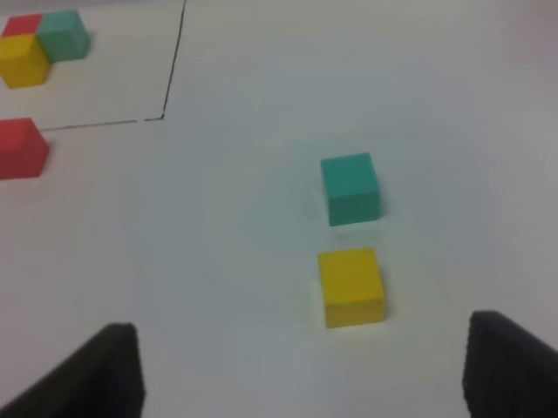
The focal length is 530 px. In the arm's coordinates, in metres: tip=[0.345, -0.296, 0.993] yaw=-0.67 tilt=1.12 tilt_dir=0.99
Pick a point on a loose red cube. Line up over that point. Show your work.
Loose red cube: at (22, 148)
Spot straight below the gripper: below the image
Gap right in the image ≈ -0.236 m
Gap up in the image ≈ 0.276 m
Image right, in the arm's axes = (cos(yaw), sin(yaw)) = (cos(-0.67), sin(-0.67)) = (0.784, -0.621)
Image up, in the arm's axes = (-sin(yaw), cos(yaw)) = (0.621, 0.784)
Move = gap right · image right + gap up · image up = -0.236 · (0.784, -0.621) + 0.276 · (0.621, 0.784) = (-0.014, 0.363) m
Goal = tip + move = (0.345, -0.296) + (-0.014, 0.363) = (0.331, 0.067) m
Length of the move = √((-0.014)² + 0.363²) = 0.363 m
Lined up to begin with (within 0.02 m)? 0.363 ≥ 0.02, so no
